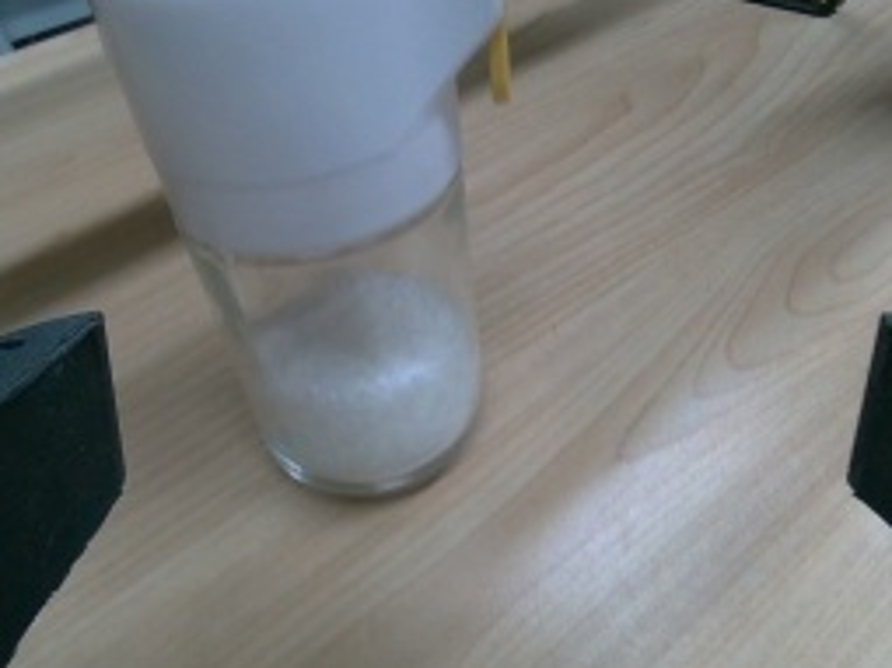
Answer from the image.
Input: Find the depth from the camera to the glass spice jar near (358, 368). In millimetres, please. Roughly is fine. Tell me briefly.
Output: It's roughly 155 mm from the lens.
